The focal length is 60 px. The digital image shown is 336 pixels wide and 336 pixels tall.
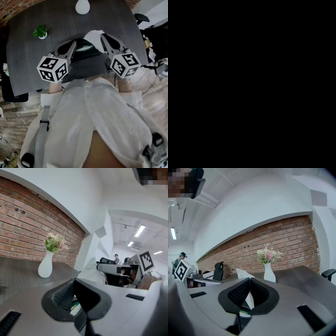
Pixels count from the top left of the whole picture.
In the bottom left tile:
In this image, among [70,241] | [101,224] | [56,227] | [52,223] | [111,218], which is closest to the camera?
[52,223]

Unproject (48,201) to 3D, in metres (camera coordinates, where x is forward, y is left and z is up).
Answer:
(0.433, 0.361, 0.560)

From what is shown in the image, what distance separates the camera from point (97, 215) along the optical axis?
3.659 feet

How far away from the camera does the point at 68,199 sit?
19.87 inches

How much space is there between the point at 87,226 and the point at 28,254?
948mm

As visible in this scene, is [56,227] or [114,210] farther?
[114,210]

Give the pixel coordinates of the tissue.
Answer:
(91, 270)

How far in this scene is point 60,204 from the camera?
0.47 metres

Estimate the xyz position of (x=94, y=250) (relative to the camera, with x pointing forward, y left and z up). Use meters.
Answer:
(1.358, -0.246, 0.040)

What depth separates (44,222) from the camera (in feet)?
1.58

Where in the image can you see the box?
(75, 307)

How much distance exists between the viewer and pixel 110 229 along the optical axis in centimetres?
272.6

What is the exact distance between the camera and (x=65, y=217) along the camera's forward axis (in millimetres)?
694

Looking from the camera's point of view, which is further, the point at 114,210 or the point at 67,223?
the point at 114,210

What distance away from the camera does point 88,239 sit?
3.803 ft

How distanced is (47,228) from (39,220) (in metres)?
0.12

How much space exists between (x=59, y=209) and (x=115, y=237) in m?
5.16

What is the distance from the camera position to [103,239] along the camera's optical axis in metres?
2.01

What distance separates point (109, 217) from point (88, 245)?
0.97 meters
